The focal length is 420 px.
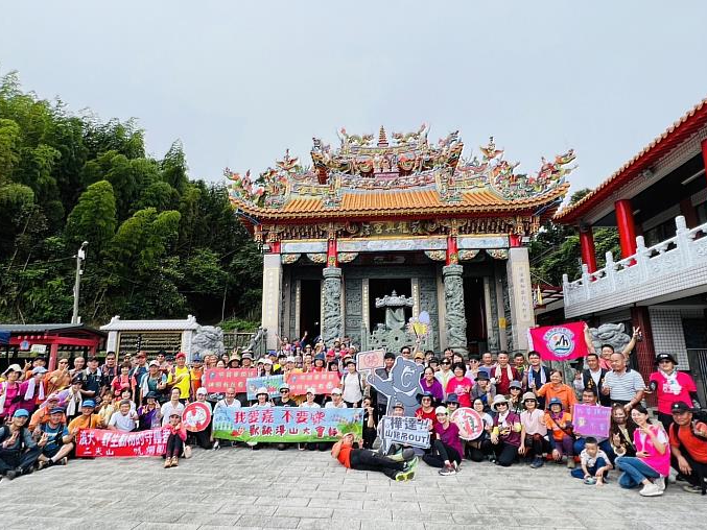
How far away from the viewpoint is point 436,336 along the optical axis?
14.7 meters

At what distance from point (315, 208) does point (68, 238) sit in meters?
13.4

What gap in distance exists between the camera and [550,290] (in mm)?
16799

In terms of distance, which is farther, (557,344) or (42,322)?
(42,322)

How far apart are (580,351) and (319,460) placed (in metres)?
5.09

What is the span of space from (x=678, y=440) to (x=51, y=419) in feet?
25.6

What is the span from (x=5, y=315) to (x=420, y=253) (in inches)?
684

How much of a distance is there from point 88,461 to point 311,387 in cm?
351

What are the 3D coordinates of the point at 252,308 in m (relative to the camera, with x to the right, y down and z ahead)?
(-6.11, 2.60, 24.88)

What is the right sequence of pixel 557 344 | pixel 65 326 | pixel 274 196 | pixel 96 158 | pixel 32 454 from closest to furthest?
pixel 32 454 < pixel 557 344 < pixel 65 326 < pixel 274 196 < pixel 96 158

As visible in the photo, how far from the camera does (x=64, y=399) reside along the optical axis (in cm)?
634

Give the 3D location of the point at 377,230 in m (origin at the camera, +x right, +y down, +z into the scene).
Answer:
(0.77, -1.16, 13.92)

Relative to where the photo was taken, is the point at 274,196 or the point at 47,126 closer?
the point at 274,196

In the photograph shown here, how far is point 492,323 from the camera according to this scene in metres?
14.9

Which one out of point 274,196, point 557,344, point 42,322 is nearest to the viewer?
point 557,344

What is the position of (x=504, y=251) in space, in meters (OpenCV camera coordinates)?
(4.75, -0.42, 13.54)

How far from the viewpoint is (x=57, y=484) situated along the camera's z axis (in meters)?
4.61

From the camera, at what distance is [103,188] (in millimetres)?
18568

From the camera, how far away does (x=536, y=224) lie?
1350 centimetres

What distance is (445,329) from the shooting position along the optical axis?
568 inches

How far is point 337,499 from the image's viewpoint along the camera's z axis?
4116 mm

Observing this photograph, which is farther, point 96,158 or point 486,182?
point 96,158

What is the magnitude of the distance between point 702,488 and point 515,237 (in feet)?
32.1
